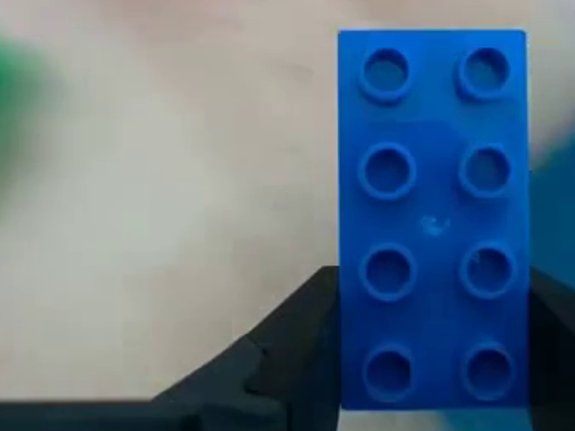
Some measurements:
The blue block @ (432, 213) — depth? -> The blue block @ (432, 213) has a depth from the camera of 8.8 centimetres.
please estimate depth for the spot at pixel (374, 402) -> The spot at pixel (374, 402) lies at roughly 9.0 centimetres from the camera.
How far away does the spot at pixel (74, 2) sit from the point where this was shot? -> From the lens, the spot at pixel (74, 2) is about 21.5 centimetres away.
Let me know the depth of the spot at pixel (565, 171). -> The camera sees the spot at pixel (565, 171) at a depth of 23.5 centimetres.
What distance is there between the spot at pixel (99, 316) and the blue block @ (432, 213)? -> The Euclidean distance from the spot at pixel (99, 316) to the blue block @ (432, 213) measures 13.4 centimetres.
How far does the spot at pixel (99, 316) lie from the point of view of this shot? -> The depth of the spot at pixel (99, 316) is 18.9 centimetres.
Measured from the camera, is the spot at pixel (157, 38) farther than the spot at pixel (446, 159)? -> yes
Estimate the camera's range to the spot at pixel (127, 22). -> The camera is separated from the spot at pixel (127, 22) by 21.6 centimetres.
